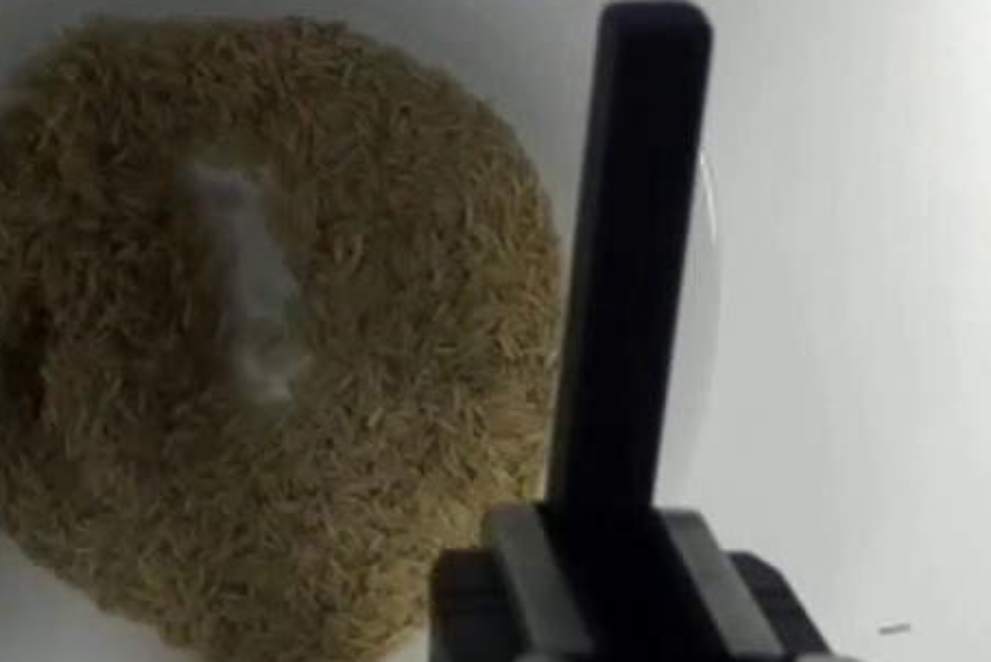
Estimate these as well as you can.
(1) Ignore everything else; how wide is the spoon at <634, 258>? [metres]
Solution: 0.011
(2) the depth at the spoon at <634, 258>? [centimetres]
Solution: 16.0
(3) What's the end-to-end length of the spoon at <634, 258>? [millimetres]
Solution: 55
